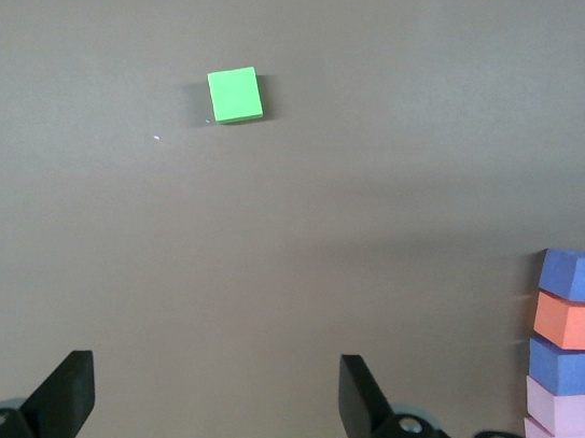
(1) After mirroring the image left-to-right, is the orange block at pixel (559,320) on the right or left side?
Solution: left
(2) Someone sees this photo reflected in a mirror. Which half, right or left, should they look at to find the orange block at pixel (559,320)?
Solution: left
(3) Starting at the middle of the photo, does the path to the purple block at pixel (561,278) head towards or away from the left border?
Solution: away from
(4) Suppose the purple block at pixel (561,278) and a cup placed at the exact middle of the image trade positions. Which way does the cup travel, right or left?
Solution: right
